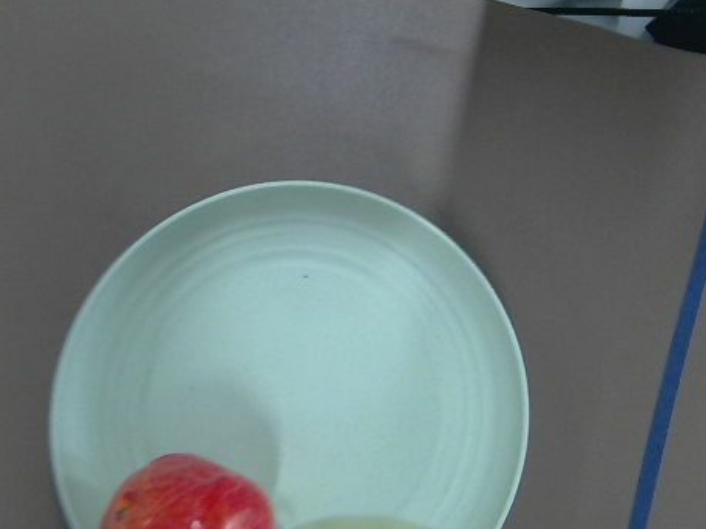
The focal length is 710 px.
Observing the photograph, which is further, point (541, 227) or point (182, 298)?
point (541, 227)

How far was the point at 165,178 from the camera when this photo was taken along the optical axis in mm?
365

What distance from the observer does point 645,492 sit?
1.280ft

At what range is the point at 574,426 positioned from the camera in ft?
1.268

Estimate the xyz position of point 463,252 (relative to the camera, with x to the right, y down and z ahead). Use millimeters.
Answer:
(58, -6, 383)

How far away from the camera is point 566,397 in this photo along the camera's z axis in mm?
387

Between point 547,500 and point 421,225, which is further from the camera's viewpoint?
point 547,500

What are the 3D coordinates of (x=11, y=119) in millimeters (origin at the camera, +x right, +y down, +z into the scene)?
(-174, -74, 356)

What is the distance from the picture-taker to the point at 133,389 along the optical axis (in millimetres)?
346

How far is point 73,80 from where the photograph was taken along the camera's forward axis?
1.184ft

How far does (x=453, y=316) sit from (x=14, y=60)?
259 millimetres

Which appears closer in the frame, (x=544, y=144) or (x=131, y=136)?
(x=131, y=136)

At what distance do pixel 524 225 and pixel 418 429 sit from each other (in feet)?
0.401

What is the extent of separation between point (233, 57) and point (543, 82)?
16.6 centimetres

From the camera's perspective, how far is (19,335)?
1.150ft

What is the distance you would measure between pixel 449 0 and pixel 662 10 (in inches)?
7.11

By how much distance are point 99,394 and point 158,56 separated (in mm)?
175

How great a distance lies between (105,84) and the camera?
0.363 meters

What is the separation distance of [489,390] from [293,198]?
13.9 cm

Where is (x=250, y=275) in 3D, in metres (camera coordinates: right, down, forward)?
(-0.052, 0.006, 0.360)

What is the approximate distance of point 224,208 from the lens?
346mm
